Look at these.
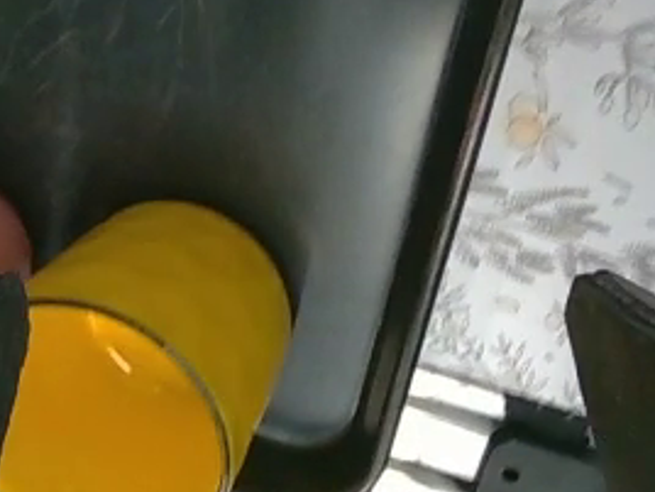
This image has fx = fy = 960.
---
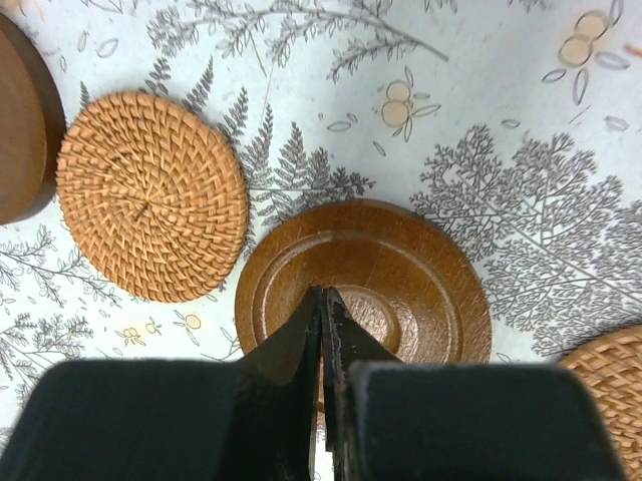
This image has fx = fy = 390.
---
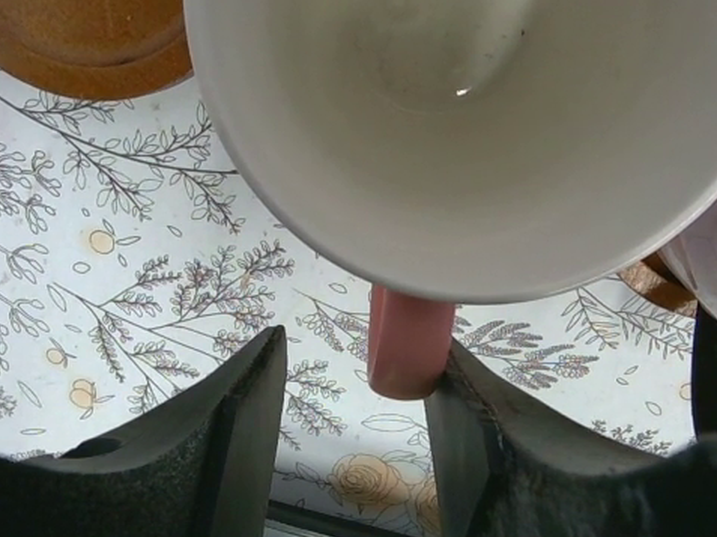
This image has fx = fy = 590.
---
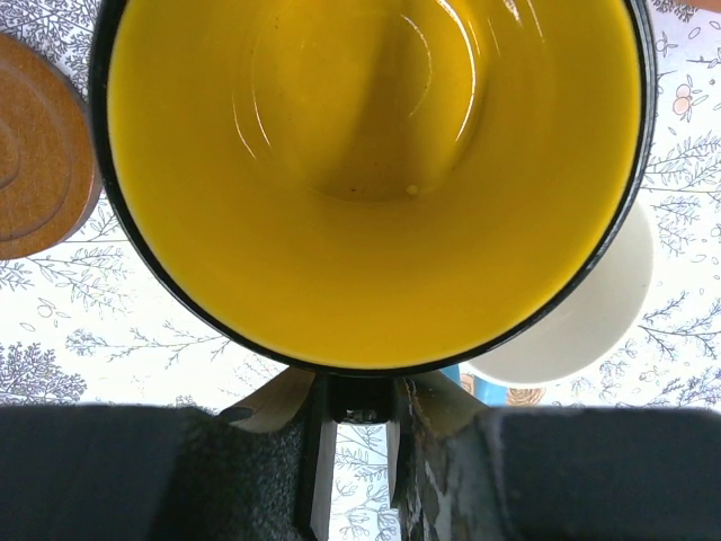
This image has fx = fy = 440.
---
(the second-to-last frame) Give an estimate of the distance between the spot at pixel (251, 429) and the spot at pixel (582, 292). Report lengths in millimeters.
~141 millimetres
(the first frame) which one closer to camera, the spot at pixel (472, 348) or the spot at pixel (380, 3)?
the spot at pixel (380, 3)
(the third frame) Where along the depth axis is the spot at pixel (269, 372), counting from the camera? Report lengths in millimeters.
~130 millimetres
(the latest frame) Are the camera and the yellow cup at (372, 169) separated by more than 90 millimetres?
yes
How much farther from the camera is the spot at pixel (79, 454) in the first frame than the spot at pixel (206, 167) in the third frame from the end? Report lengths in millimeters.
140 millimetres
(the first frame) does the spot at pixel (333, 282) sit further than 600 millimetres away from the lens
no
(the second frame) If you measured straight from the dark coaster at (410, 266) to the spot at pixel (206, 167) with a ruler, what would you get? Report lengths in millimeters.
~94 millimetres
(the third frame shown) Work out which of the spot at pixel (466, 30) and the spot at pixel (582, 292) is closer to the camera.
the spot at pixel (466, 30)
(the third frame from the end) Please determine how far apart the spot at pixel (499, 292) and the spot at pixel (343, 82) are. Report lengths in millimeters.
~102 millimetres
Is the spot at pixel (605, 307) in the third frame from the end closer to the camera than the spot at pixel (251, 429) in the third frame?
no
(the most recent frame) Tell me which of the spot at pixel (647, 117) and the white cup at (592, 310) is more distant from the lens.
the white cup at (592, 310)
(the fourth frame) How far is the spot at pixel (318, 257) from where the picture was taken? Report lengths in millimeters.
~113 millimetres
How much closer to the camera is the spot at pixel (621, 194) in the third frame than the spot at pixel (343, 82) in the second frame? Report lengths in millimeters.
55 millimetres
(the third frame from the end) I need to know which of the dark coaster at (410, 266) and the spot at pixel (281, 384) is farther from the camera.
the dark coaster at (410, 266)
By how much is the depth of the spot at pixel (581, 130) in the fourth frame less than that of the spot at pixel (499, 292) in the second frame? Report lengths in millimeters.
70 millimetres
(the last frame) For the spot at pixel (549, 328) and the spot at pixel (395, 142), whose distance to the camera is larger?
the spot at pixel (549, 328)
